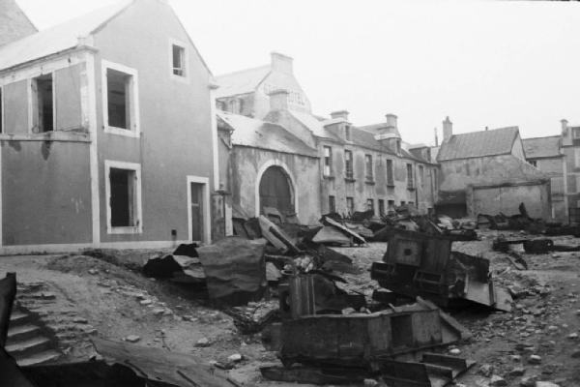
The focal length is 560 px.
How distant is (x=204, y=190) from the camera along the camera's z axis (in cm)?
2042

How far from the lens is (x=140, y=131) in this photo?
17922 mm

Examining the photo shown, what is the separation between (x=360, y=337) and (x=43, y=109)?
15.4 metres

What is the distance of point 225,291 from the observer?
1143 cm

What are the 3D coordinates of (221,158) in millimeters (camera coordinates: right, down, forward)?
(-2769, -1433, 22719)

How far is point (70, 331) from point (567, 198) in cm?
5244

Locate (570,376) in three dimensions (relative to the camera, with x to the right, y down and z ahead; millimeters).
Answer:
(3390, 2211, 6750)

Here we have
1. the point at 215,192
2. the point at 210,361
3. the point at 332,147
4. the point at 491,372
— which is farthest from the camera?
the point at 332,147

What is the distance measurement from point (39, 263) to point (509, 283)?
409 inches

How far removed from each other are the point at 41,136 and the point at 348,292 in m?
10.2

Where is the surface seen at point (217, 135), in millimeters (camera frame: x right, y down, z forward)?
(-2796, -2203, 21422)

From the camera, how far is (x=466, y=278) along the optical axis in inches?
372

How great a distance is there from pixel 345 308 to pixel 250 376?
2064mm

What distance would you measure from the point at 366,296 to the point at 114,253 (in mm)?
7080

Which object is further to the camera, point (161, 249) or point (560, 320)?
point (161, 249)

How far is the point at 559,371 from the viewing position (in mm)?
6984

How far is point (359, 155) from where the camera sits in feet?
115

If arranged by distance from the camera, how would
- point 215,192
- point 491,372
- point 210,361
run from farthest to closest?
point 215,192, point 210,361, point 491,372

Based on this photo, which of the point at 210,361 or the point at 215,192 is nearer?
the point at 210,361

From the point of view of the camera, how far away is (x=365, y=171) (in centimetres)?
3547

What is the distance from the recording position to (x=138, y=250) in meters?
16.8

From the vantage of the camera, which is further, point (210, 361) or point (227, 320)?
point (227, 320)

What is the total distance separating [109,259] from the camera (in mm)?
13688
